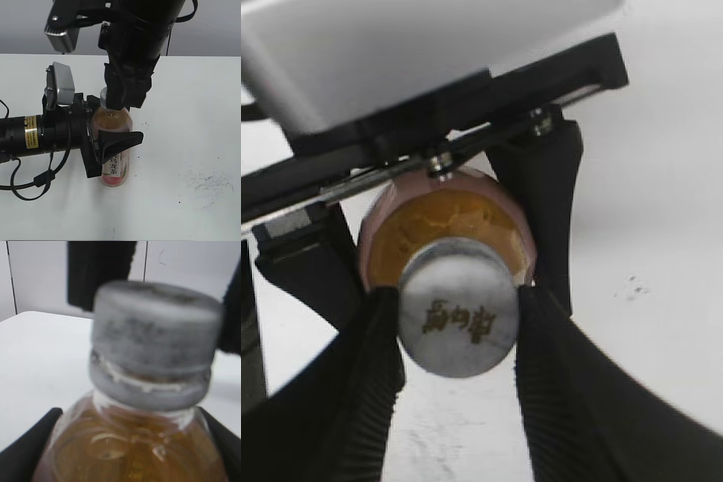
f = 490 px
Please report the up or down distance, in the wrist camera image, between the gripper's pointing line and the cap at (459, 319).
up 8 mm
